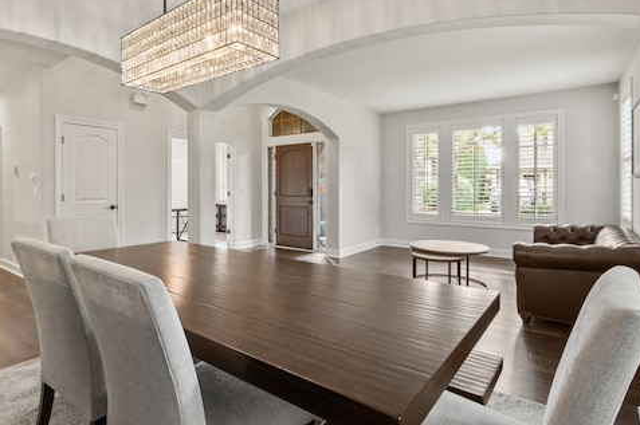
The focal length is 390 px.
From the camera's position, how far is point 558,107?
5.99 m

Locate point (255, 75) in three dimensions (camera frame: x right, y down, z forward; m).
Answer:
(-0.59, -1.24, 3.45)

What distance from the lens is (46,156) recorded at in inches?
173

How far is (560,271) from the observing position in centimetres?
331

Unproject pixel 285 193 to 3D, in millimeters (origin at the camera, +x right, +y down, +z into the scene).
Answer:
(-695, -371, 7436)

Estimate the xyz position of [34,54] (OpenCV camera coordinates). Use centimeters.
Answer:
(-316, -175, 399)

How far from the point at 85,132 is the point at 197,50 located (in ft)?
12.1

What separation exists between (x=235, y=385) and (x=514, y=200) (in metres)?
6.04

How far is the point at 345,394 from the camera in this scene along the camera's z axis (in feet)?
2.92

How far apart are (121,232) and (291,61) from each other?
3511mm

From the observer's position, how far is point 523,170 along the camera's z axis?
629 cm

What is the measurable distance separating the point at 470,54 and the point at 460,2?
2117mm

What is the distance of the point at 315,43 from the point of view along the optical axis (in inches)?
119

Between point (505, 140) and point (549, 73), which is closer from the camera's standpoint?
point (549, 73)

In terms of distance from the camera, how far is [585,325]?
1038 millimetres

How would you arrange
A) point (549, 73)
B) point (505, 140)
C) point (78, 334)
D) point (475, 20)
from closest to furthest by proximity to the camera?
point (78, 334)
point (475, 20)
point (549, 73)
point (505, 140)

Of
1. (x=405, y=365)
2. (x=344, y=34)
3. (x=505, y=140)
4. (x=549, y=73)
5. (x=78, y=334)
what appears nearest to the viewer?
(x=405, y=365)

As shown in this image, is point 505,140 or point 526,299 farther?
point 505,140

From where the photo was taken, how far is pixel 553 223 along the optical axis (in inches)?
240

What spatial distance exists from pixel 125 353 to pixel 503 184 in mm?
6429

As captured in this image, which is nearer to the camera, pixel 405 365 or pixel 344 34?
pixel 405 365

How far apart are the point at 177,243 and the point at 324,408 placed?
232 centimetres

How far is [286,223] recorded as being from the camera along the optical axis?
7420 millimetres
